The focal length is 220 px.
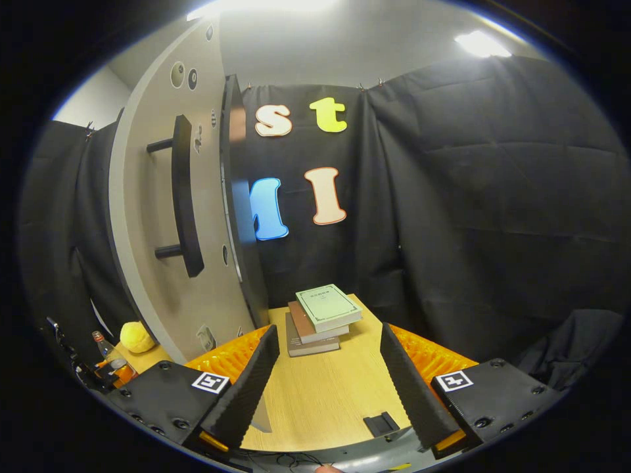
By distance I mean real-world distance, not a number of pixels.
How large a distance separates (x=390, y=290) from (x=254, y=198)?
0.673 ft

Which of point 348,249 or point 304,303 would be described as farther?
point 348,249

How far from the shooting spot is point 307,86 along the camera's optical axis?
215mm

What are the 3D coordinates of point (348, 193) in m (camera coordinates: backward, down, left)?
(-0.238, -0.057, -0.037)

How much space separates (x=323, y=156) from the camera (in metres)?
0.229

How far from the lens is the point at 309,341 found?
0.143 m

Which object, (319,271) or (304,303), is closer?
(304,303)

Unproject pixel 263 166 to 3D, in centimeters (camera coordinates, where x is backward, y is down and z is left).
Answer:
(-21.7, -8.8, 5.9)

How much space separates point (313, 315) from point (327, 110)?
0.865ft

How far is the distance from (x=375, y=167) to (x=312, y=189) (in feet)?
0.273

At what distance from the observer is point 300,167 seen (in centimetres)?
22.5

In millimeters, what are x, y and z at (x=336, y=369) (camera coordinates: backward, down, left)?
(-121, 107, -13)

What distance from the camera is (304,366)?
0.422ft

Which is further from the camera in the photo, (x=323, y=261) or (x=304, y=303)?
(x=323, y=261)

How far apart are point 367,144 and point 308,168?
83 mm

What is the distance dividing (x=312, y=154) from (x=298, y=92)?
0.360ft

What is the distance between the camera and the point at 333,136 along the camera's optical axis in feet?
0.750

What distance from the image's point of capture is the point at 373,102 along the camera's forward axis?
8.74 inches

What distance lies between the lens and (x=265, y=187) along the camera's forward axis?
8.61 inches

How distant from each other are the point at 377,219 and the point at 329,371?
0.623 feet

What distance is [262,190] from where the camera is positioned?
8.60 inches
